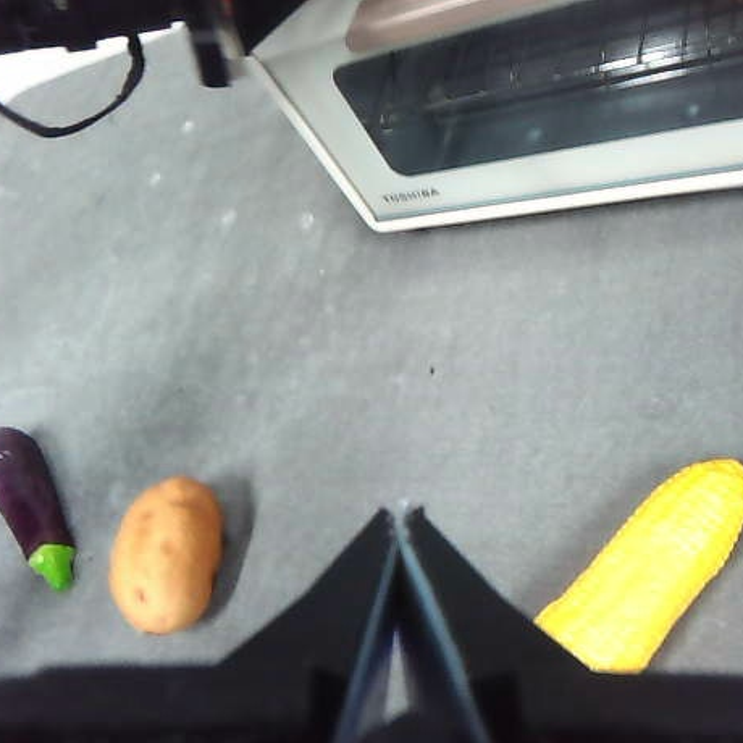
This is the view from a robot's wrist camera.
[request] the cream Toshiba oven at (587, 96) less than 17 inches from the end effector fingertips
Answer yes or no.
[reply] Yes.
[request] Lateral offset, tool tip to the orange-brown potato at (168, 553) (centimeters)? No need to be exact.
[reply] 14 centimeters left.
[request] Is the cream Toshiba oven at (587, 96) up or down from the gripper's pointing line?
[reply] Up.
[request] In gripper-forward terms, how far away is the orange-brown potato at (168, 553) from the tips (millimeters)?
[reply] 242 millimeters.
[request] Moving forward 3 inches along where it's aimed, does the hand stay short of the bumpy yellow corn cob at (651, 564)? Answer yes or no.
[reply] Yes.
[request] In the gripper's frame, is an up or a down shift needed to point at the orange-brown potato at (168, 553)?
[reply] Down.
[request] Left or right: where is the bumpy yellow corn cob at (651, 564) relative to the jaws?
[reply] Right.
